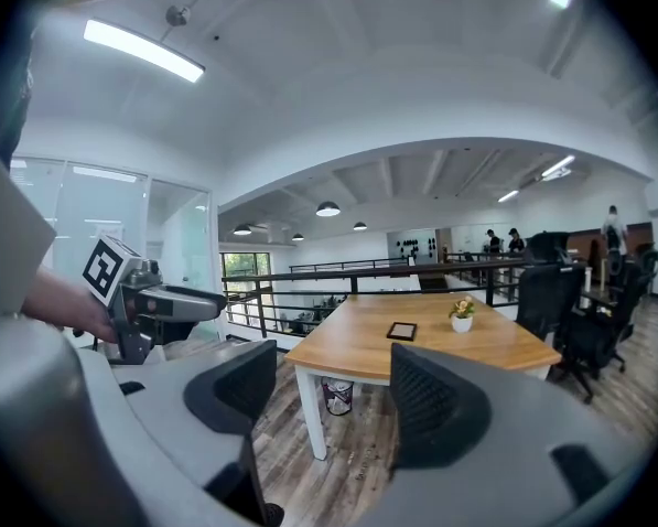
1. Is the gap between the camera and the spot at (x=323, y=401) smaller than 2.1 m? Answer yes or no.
yes
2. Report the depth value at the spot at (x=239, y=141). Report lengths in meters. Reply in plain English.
Estimated at 2.14 m.
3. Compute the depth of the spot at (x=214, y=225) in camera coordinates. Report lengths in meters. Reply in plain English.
Close to 2.21 m.
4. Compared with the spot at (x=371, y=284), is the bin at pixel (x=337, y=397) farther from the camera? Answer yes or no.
no
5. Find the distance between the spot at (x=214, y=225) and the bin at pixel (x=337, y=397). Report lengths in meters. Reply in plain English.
I get 2.66 m.
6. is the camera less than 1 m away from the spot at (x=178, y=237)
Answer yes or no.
no
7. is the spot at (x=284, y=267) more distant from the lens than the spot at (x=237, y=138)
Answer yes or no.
yes
